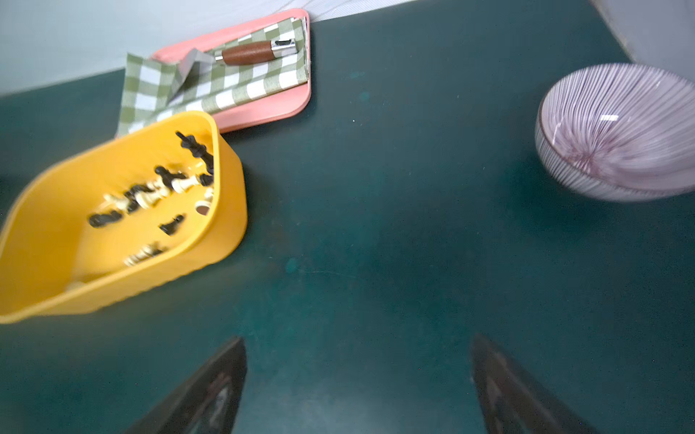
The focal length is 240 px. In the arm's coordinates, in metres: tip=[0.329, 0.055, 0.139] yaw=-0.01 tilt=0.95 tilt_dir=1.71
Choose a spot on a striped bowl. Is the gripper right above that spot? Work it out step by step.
Striped bowl: at (616, 134)
Where the gripper would land: (382, 349)
Gap right in the picture ≈ 0.218 m
Gap up in the picture ≈ 0.162 m
Picture right, in the arm's axes = (cos(yaw), sin(yaw)) = (cos(-0.01), sin(-0.01)) = (1.000, -0.010)
Picture up, in the arm's axes = (-sin(yaw), cos(yaw)) = (0.010, 1.000)
Move = gap right × picture right + gap up × picture up = 0.218 × (1.000, -0.010) + 0.162 × (0.010, 1.000) = (0.220, 0.160) m
Target = tip + move = (0.329, 0.055) + (0.220, 0.160) = (0.549, 0.215) m
Distance to move = √(0.220² + 0.160²) = 0.272 m
Lined up (within 0.02 m)? 0.272 ≥ 0.02, so no
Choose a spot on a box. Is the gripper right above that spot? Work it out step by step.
Box: at (158, 277)
Where the gripper would land: (382, 349)
Gap right in the picture ≈ -0.223 m
Gap up in the picture ≈ 0.058 m
Picture right, in the arm's axes = (cos(yaw), sin(yaw)) = (cos(-0.01), sin(-0.01)) = (1.000, -0.010)
Picture up, in the arm's axes = (-sin(yaw), cos(yaw)) = (0.010, 1.000)
Move = gap right × picture right + gap up × picture up = -0.223 × (1.000, -0.010) + 0.058 × (0.010, 1.000) = (-0.222, 0.060) m
Target = tip + move = (0.329, 0.055) + (-0.222, 0.060) = (0.107, 0.115) m
Distance to move = √((-0.222)² + 0.060²) = 0.230 m
Lined up (within 0.02 m)? 0.230 ≥ 0.02, so no
